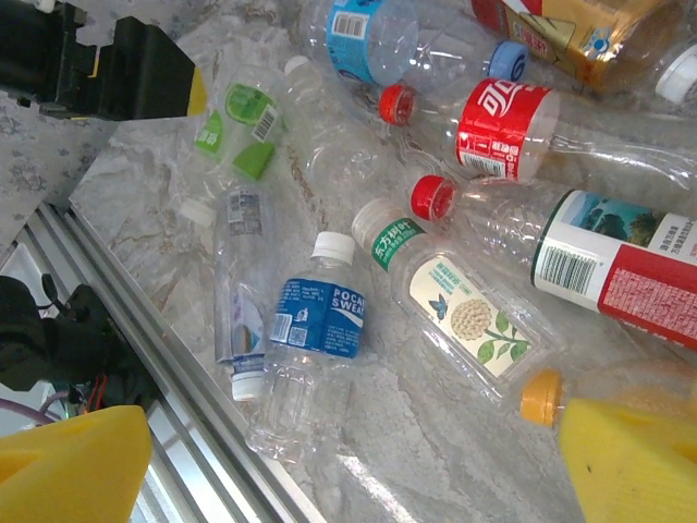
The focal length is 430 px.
> What's your best estimate of how long the orange cap at (541, 396) is, in metres? Round it.
0.03 meters
> will need to grip the orange cap at (541, 396), how wide is it
In metres, please. Round it.
0.02 meters
> Find the depth of the orange cap at (541, 396).
(a) 0.22 meters
(b) 0.45 meters
a
